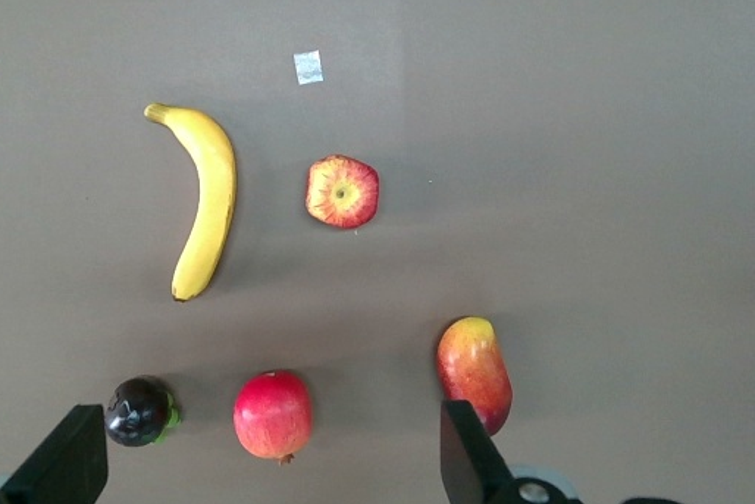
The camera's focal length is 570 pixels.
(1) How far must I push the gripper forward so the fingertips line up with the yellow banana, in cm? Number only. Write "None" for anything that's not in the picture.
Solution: 37.0
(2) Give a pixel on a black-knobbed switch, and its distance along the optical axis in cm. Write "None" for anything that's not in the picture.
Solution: None
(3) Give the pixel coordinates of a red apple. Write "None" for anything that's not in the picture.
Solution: <341, 190>
